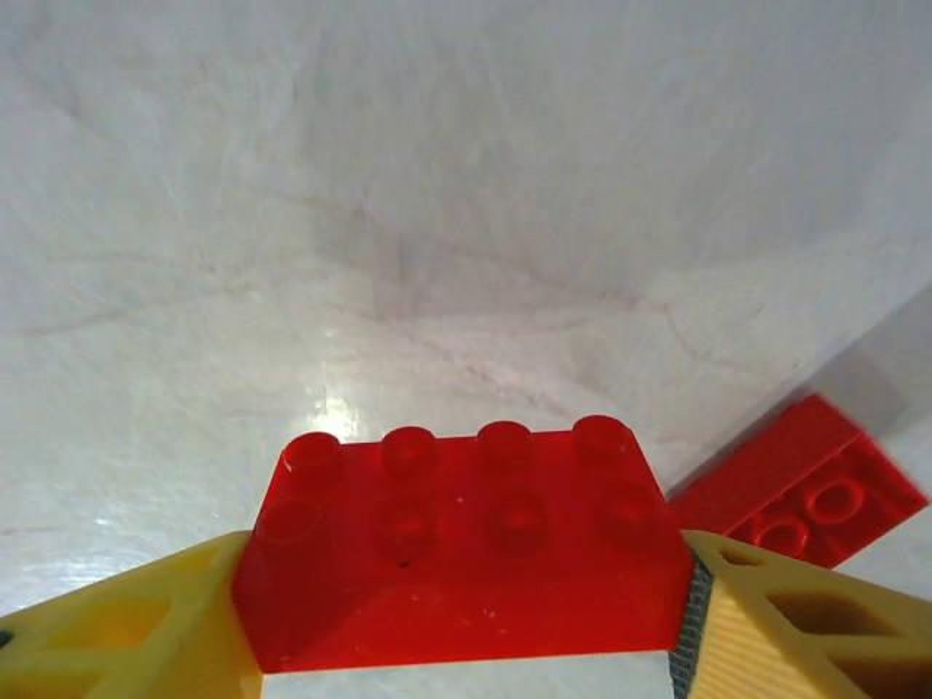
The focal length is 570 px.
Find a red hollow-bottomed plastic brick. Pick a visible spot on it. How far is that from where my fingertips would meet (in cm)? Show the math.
Where the fingertips would meet: at (468, 567), depth ≈ 9.3 cm
Red hollow-bottomed plastic brick: at (506, 542), depth ≈ 8.2 cm
Ahead = object depth - fingertip depth = 8.2 - 9.3 = -1.1 cm
Right of the fingertips ≈ 0.5 cm
Down from the fingertips ≈ -0.8 cm
Straight-line distance = √(ahead² + right² + down²) = √((-1.1)² + 0.5² + (-0.8)²) = 1.4 cm
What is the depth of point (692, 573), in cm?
7.9
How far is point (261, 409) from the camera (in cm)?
15.2
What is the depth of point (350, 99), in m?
0.122
